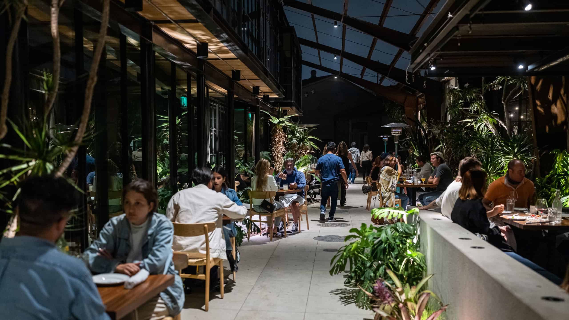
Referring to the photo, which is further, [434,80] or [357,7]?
[434,80]

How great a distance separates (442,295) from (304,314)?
135cm

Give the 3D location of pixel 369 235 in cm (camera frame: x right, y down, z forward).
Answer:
(91, 81, 491)

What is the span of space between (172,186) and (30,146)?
3883mm

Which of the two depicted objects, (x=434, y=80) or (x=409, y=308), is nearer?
(x=409, y=308)

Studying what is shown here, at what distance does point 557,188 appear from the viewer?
710cm

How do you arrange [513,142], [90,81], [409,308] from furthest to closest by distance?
1. [513,142]
2. [409,308]
3. [90,81]

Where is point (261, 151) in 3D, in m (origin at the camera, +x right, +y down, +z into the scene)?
(-0.72, -0.26, 14.13)

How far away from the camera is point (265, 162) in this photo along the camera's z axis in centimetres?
796

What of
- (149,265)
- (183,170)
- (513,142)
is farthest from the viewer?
(513,142)

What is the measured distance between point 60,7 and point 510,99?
980 centimetres

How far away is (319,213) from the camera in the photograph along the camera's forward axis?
11.0 meters

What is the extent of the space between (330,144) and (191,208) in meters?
5.91

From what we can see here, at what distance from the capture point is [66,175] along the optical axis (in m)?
3.43

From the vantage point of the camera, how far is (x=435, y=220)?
14.5 ft

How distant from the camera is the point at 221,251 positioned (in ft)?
15.5

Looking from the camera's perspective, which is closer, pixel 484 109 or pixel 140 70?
pixel 140 70

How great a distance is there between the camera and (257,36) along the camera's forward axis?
10680 millimetres

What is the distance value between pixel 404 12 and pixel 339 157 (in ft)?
13.2

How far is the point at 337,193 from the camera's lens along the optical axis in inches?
379

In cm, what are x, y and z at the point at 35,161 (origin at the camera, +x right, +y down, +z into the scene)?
(-120, 0, 221)

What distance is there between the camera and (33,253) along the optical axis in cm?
168

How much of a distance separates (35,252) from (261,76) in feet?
25.9
